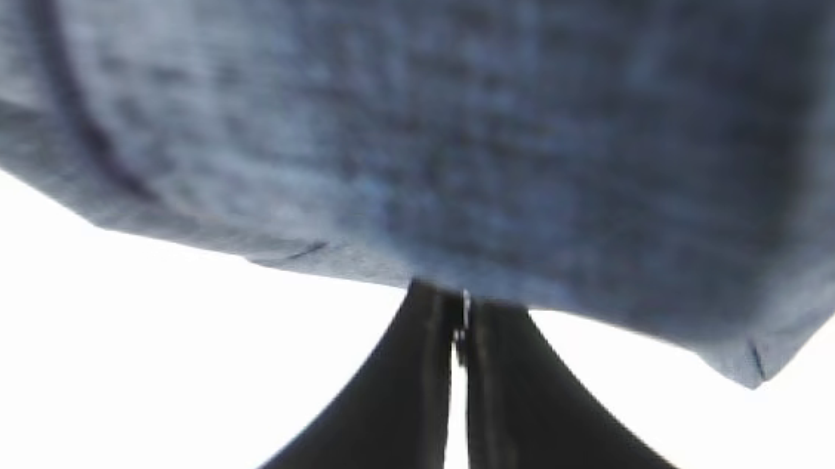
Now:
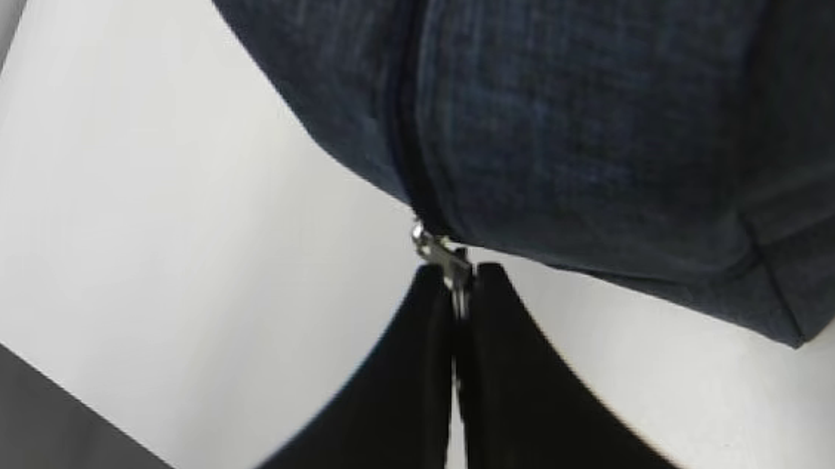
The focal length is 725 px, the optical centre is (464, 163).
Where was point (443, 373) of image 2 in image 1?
on the gripper
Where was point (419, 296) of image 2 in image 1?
on the gripper
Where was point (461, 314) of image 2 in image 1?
on the gripper
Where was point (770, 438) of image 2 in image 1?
out of view
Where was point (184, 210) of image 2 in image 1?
out of view
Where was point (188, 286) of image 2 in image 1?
out of view
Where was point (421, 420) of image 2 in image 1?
on the gripper
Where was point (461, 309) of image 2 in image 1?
on the gripper
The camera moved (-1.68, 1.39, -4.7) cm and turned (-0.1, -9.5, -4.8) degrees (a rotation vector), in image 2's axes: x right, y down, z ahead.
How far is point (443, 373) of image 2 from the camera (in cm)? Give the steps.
Match in image 1: it moves with the camera, so can't triangulate
Estimated depth: about 8.9 cm
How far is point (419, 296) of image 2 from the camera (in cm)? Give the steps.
Match in image 1: it moves with the camera, so can't triangulate
Estimated depth: about 10.3 cm
